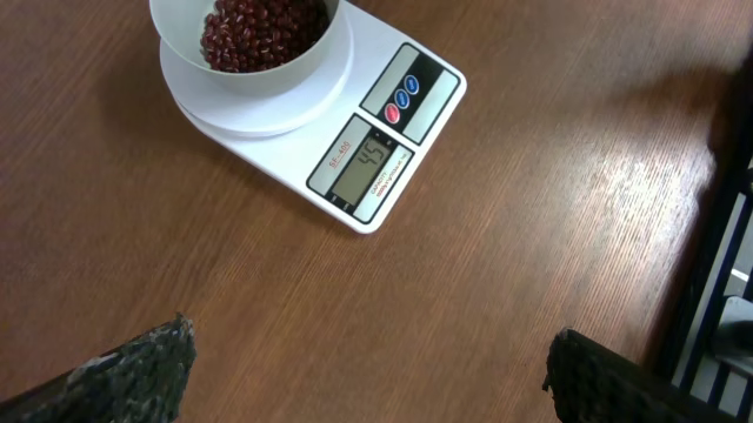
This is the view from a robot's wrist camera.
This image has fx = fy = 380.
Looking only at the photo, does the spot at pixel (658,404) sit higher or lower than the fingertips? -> lower
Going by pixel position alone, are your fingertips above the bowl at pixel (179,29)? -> no
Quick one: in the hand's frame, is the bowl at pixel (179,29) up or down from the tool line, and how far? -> 7.0 cm up
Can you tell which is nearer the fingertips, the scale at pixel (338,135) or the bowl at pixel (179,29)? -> the scale
